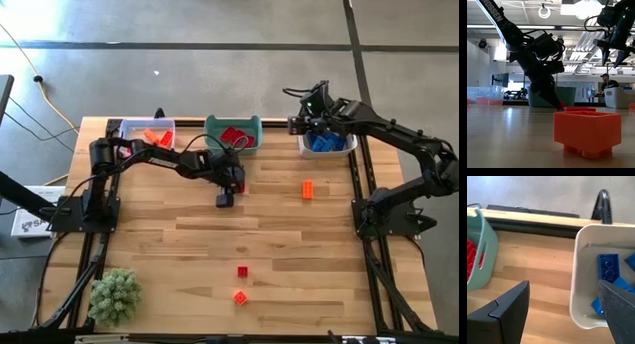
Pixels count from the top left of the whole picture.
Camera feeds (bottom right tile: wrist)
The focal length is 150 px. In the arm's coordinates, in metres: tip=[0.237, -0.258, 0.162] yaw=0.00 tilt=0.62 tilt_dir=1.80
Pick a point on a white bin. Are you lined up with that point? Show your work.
White bin: pixel (583, 281)
Spot straight below the gripper: (570, 291)
Offset right in the picture ≈ 0.021 m
Offset up in the picture ≈ 0.021 m
Picture right, in the arm's axes = (cos(yaw), sin(yaw)) = (cos(0.00), sin(0.00)) = (1.000, 0.000)
Picture up, in the arm's axes = (-sin(yaw), cos(yaw)) = (0.000, 1.000)
Move = offset right * picture right + offset up * picture up = 0.021 * (1.000, 0.000) + 0.021 * (0.000, 1.000) = (0.021, 0.021) m
Goal = tip + move = (0.237, -0.258) + (0.021, 0.021) = (0.258, -0.237) m
Length of the move = sqrt(0.021^2 + 0.021^2) = 0.030 m
Lined up (within 0.02 m)? 0.030 >= 0.02, so no
